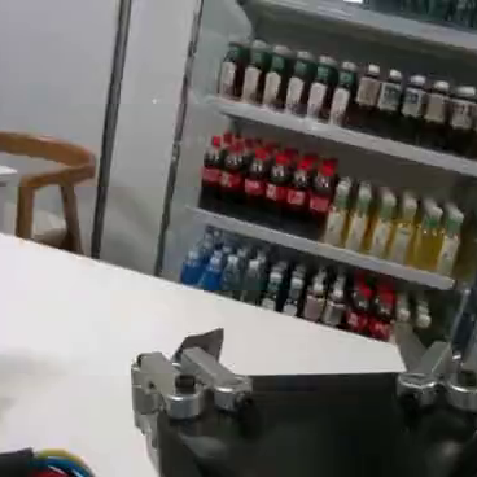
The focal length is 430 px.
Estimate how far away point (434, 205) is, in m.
1.363
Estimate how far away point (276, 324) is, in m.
0.629
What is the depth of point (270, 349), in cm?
56.2
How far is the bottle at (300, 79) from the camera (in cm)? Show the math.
True span ~ 18.7 cm
Opposite edges: (291, 113), (308, 52)
Span in pixels = sqrt((308 - 291)**2 + (113 - 52)**2) = 63 px
Distance from the camera = focal length * true span / span in pixels = 430 * 18.7 / 63 = 127.6 cm
